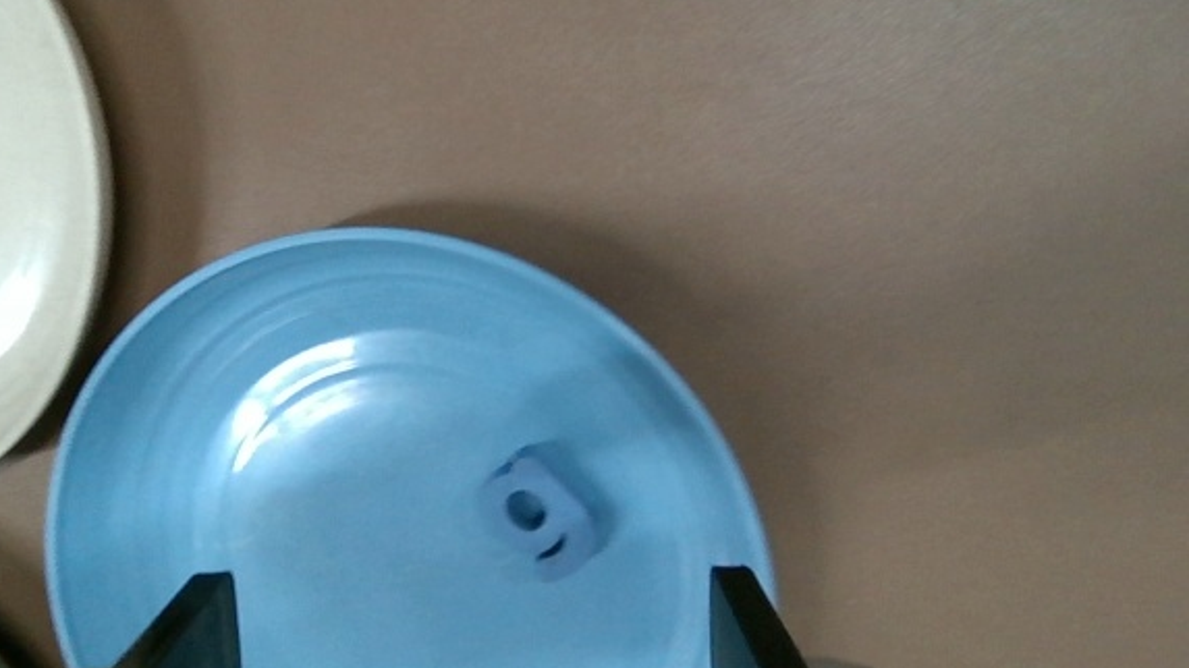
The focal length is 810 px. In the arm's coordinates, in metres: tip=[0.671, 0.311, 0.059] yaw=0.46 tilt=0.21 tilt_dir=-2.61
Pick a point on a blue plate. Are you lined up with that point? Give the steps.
Blue plate: at (463, 492)
Spot straight below the gripper: (526, 486)
Gap right in the picture ≈ -0.018 m
Gap up in the picture ≈ -0.005 m
Picture right, in the arm's axes = (cos(yaw), sin(yaw)) = (cos(0.46), sin(0.46)) = (0.896, 0.444)
Picture up, in the arm's axes = (-sin(yaw), cos(yaw)) = (-0.444, 0.896)
Move = gap right · picture right + gap up · picture up = -0.018 · (0.896, 0.444) + (-0.005) · (-0.444, 0.896) = (-0.014, -0.012) m
Target = tip + move = (0.671, 0.311) + (-0.014, -0.012) = (0.657, 0.299) m
Distance to move = √((-0.014)² + (-0.012)²) = 0.018 m
Lined up (within 0.02 m)? 0.018 < 0.02, so yes
